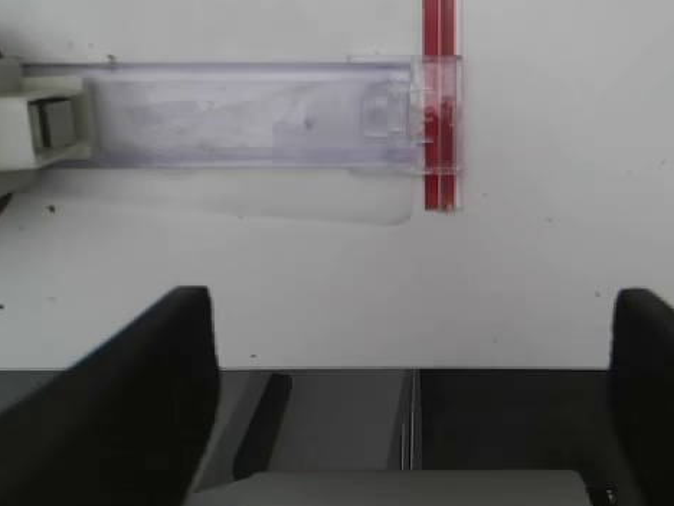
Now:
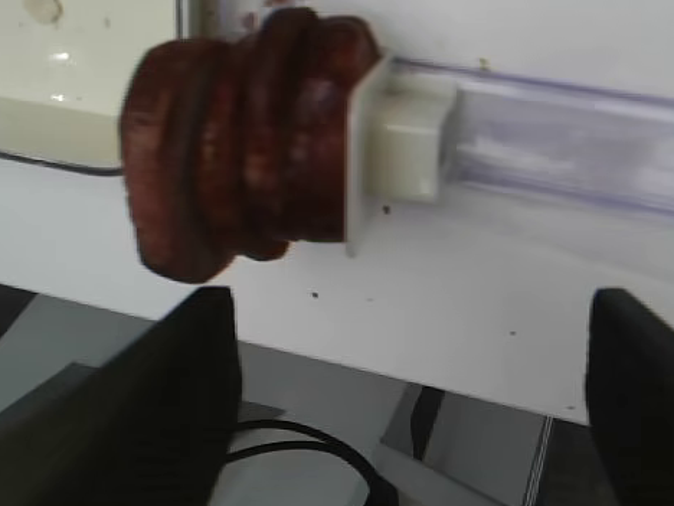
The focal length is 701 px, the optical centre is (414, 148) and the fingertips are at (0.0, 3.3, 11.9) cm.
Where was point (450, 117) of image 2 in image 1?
[64, 101]
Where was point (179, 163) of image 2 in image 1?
out of view
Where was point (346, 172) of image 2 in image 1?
out of view
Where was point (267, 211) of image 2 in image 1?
out of view
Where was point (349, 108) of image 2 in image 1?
out of view
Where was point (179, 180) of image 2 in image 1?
out of view
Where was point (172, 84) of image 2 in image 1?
out of view
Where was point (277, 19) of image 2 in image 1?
out of view
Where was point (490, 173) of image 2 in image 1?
[134, 154]
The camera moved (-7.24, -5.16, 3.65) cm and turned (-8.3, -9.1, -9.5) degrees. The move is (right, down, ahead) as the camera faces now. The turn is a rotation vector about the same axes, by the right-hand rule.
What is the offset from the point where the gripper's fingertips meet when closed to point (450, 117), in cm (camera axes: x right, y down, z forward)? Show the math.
Match in image 1: (64, 101)
Lens distortion: small
With the camera's turn undone = (64, 101) rotated by (8.3, 9.1, 9.5) degrees = (207, -43)
Disparity in x = 207 - 450 = -243 px
Pixels from centre = 207 - 414 = -207 px
Depth = (focal length * move right - pixels from centre * move ahead) / disparity = (701 * (-7.24) - (-207) * 3.65) / (-243) = (-5075.24 - (-755.55)) / (-243) = -4319.69 / (-243) = 17.8 cm
Right of the camera = (x - centre x) * depth / focal length = (450 - 414) * 17.8 / 701 = 0.9 cm
Down from the camera = (y - centre y) * depth / focal length = (117 - 148) * 17.8 / 701 = -0.8 cm
From the fingertips = (right, down, depth) - fingertips = (0.9, -0.8, 17.8) - (0.0, 3.3, 11.9) = (0.9, -4.1, 5.9) cm
Is that point where the fingertips would close? no
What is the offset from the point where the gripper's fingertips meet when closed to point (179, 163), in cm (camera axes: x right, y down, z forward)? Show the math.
Match in image 1: out of view, so can't triangulate
Depth by eye ≈ 15.1 cm
Right of the camera = (x - centre x) * depth / focal length = (179 - 414) * 15.1 / 701 = -5.1 cm
Down from the camera = (y - centre y) * depth / focal length = (163 - 148) * 15.1 / 701 = 0.3 cm
From the fingertips = (right, down, depth) - fingertips = (-5.1, 0.3, 15.1) - (0.0, 3.3, 11.9) = (-5.1, -3.0, 3.2) cm
Is that point where the fingertips would close? no
